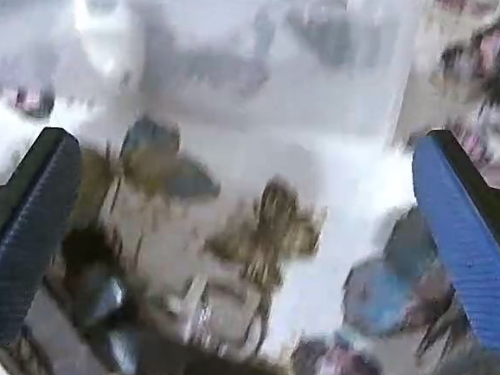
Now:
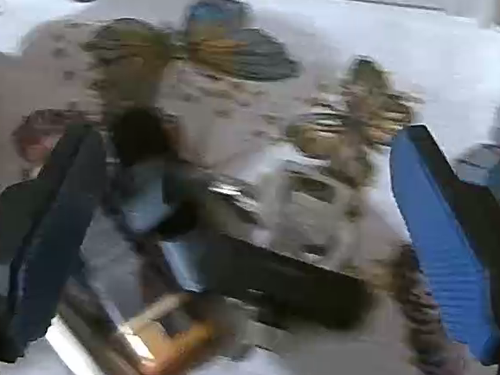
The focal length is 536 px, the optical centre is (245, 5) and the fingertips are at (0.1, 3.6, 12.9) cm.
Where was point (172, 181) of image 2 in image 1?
[114, 283]
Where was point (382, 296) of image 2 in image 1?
out of view
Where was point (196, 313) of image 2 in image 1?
out of view
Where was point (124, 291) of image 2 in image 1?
[75, 372]
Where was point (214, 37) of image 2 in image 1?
[148, 159]
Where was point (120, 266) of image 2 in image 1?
[72, 352]
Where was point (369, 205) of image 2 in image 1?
[276, 307]
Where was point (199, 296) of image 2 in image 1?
out of view
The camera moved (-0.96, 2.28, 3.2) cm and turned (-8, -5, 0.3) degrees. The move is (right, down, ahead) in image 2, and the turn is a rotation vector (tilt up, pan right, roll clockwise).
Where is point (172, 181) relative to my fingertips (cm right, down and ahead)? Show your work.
In image 1: (114, 283)
Lens distortion: too large to triangulate
Estimated depth ≈ 13.4 cm
Right of the camera ≈ -1.9 cm
Down from the camera ≈ 4.6 cm
From the fingertips = (right, down, depth) − fingertips = (-1.9, 4.6, 13.4) − (0.1, 3.6, 12.9) = (-2.0, 1.0, 0.5) cm
Between the fingers? maybe
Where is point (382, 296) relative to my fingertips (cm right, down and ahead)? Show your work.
In image 1: out of view, so can't triangulate
Estimated depth ≈ 12.5 cm
Right of the camera ≈ 3.7 cm
Down from the camera ≈ 7.8 cm
From the fingertips = (right, down, depth) − fingertips = (3.7, 7.8, 12.5) − (0.1, 3.6, 12.9) = (3.6, 4.2, -0.4) cm
Between the fingers? no
